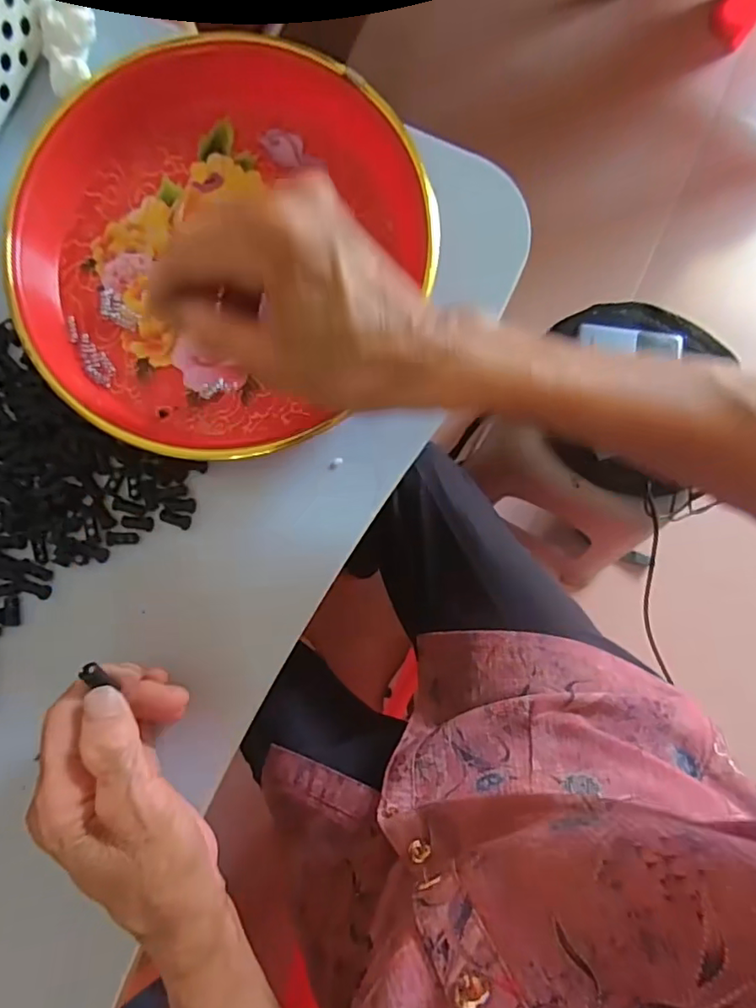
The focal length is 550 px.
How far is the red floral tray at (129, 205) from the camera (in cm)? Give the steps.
Endpoints: (3, 248), (440, 248)
Physical size ≈ 23.4 cm
Size in pixels = 440 − 3 = 437 px
Distance = focal length × physical size ÷ size in pixels = 550 × 23.4 ÷ 437 = 29.5 cm
